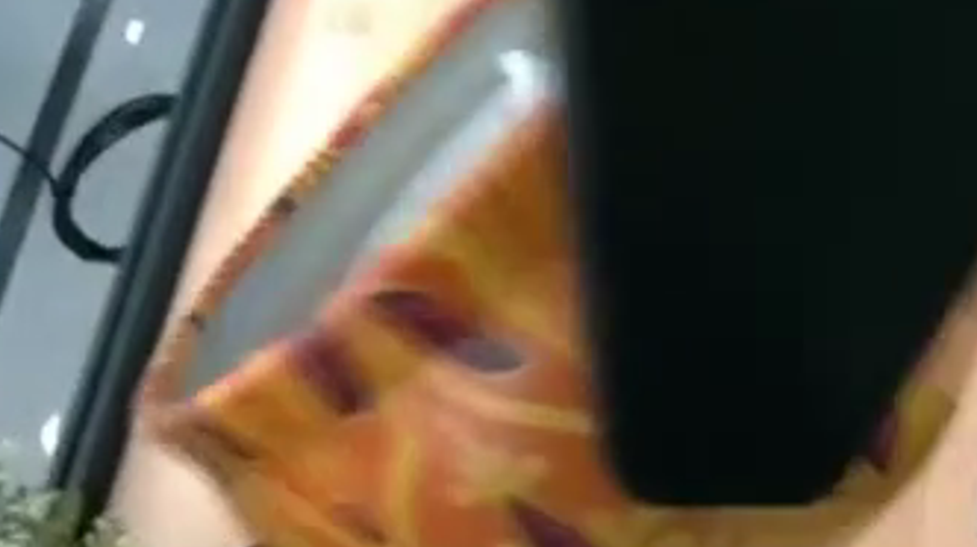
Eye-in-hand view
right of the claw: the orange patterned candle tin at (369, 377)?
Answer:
no
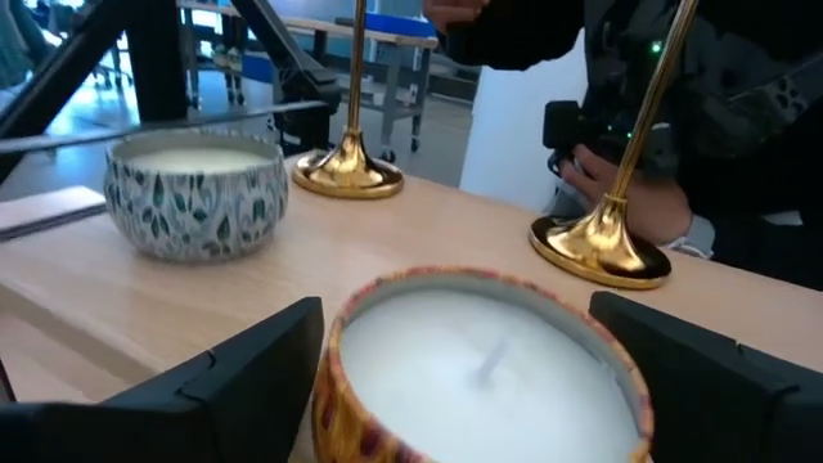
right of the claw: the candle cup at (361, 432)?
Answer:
no
